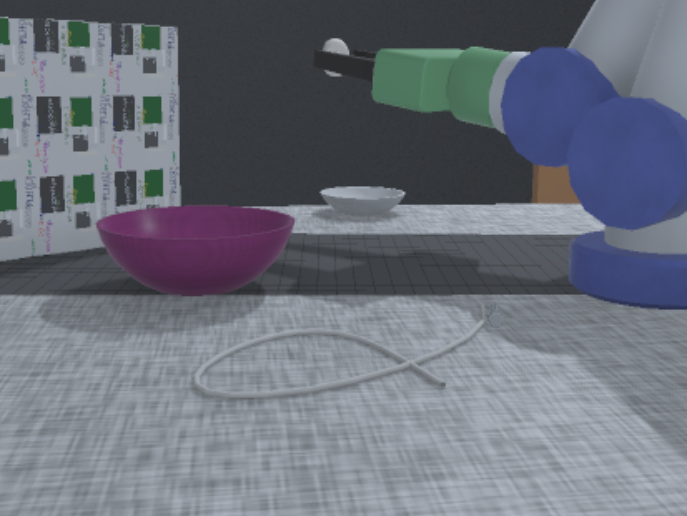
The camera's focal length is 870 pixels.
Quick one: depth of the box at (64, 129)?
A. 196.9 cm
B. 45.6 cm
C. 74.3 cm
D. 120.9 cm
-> C. 74.3 cm
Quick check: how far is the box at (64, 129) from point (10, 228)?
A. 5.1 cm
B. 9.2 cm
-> B. 9.2 cm
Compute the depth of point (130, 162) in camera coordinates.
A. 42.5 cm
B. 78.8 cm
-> B. 78.8 cm
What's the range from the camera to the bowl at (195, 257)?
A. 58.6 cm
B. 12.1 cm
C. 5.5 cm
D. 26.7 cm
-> A. 58.6 cm
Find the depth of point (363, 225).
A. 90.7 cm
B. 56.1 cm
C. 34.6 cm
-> A. 90.7 cm
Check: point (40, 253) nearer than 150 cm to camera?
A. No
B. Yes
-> B. Yes
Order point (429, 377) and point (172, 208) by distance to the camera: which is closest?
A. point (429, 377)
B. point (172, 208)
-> A. point (429, 377)
